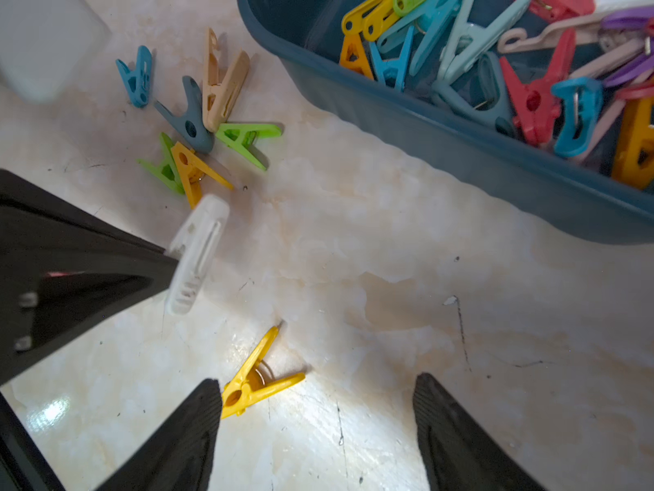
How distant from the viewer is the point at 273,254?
179 millimetres

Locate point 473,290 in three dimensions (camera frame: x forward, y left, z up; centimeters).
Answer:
(15.0, -7.8, -2.2)

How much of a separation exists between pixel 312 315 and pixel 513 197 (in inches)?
4.76

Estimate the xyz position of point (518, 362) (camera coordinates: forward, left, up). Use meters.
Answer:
(0.140, -0.095, -0.054)

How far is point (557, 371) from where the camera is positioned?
0.448 feet

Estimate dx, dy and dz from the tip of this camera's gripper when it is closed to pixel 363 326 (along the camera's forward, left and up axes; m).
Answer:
(0.063, -0.023, 0.006)

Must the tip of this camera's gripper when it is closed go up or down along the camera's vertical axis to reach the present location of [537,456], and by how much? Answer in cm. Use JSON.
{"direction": "down", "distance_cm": 4.3}

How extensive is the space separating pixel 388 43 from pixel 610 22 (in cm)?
10.5

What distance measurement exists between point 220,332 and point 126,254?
77mm

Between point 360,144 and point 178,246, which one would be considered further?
point 360,144

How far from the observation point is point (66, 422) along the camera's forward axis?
196 mm

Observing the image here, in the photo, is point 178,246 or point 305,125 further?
point 305,125

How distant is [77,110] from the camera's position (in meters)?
0.244

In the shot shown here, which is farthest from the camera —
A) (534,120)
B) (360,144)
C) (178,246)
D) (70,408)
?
(70,408)

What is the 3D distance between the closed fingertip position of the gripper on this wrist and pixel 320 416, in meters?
0.074

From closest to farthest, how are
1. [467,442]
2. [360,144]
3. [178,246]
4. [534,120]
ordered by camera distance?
[467,442]
[534,120]
[178,246]
[360,144]

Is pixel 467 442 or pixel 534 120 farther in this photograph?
pixel 534 120

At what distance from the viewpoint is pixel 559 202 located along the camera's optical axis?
111 mm

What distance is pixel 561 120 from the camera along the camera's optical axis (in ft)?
0.448

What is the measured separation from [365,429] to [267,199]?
14.1 cm

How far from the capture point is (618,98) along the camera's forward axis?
0.423ft

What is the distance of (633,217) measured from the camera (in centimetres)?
8.6

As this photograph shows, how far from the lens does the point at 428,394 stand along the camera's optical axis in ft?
0.298

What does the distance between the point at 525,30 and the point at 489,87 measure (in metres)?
0.041

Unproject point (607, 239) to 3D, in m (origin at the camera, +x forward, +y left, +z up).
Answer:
(0.124, -0.122, 0.002)

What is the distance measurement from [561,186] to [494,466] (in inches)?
3.21

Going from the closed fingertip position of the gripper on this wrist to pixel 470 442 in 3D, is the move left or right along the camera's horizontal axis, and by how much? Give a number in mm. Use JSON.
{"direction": "right", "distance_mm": 37}
